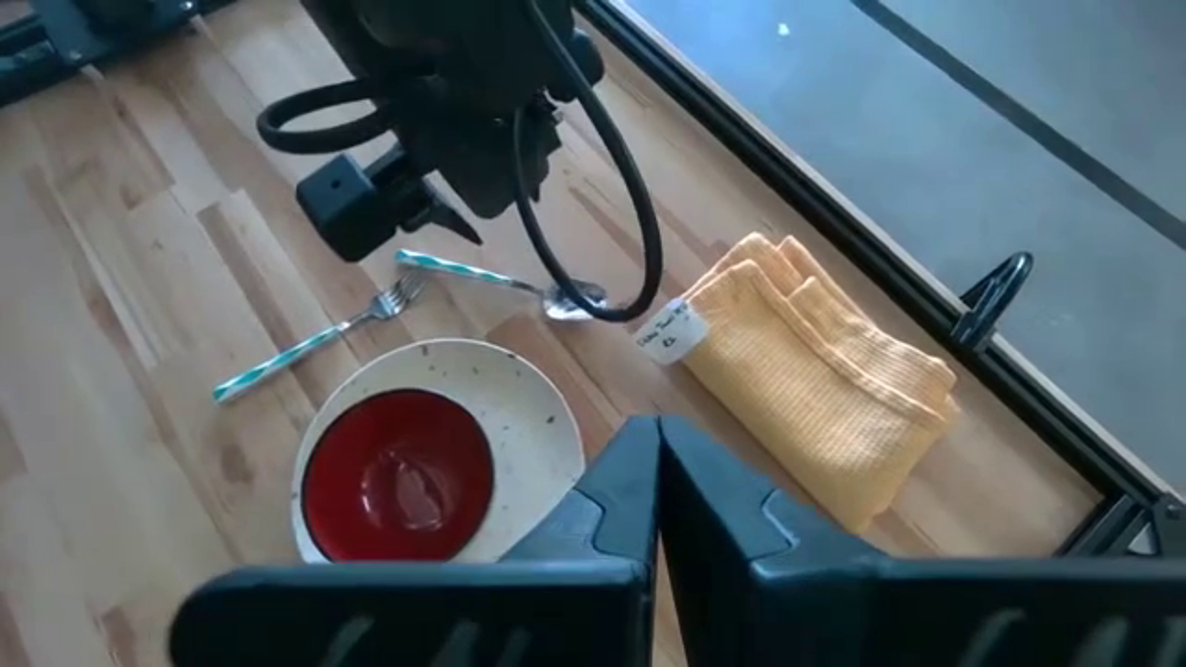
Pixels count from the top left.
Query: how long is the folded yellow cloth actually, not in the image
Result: 19.2 centimetres.
